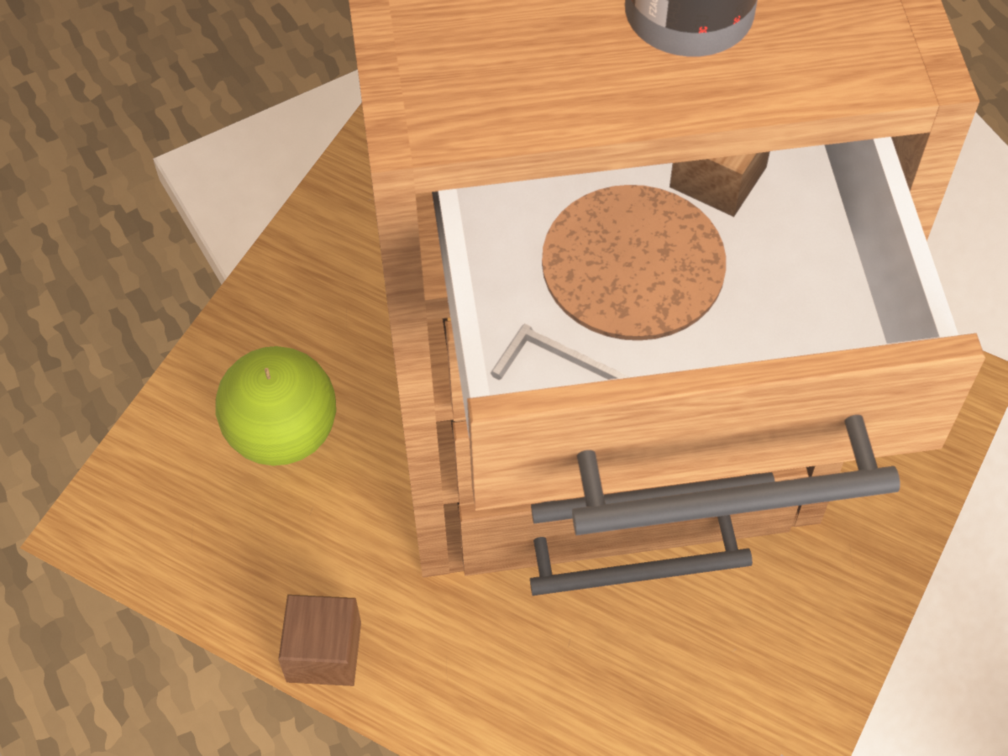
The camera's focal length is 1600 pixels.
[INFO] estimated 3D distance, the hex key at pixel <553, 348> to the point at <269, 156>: 53.5 cm
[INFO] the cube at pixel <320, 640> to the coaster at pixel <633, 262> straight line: 34.1 cm
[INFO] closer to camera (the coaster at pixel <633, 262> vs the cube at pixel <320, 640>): The coaster
